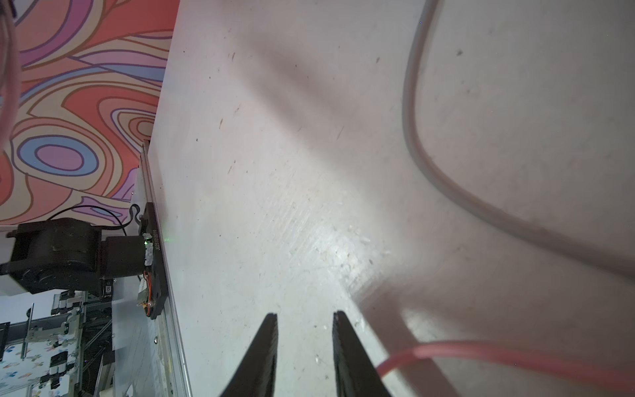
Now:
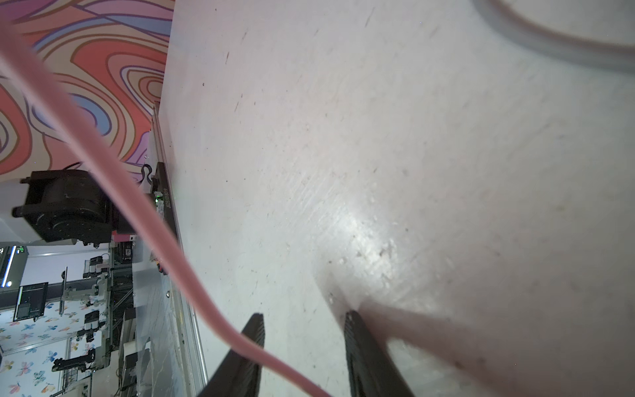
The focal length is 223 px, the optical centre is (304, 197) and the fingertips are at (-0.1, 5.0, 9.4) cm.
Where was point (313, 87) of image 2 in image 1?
[298, 173]
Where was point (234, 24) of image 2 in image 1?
[228, 97]
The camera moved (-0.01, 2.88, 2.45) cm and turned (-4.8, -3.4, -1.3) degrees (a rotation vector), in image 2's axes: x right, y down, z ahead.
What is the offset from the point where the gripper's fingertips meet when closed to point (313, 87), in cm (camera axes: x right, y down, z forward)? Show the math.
In image 1: (298, 173)
Lens distortion: small
With the camera's turn undone = (298, 173) rotated by (4.8, 3.4, 1.3) degrees = (312, 154)
Parallax in y = 154 − 87 = 67 px
Pixels from centre = 154 − 197 = -43 px
Depth = (focal length × move down − pixels from centre × move ahead) / parallax = (223 × 2.88 − (-43) × 2.45) / 67 = (642.24 − (-105.35)) / 67 = 747.59 / 67 = 11.2 cm
Right of the camera ≈ 0.4 cm
Down from the camera ≈ -5.1 cm
From the fingertips = (right, down, depth) − fingertips = (0.4, -5.1, 11.2) − (-0.1, 5.0, 9.4) = (0.5, -10.1, 1.8) cm
Is that point where the fingertips would close? no
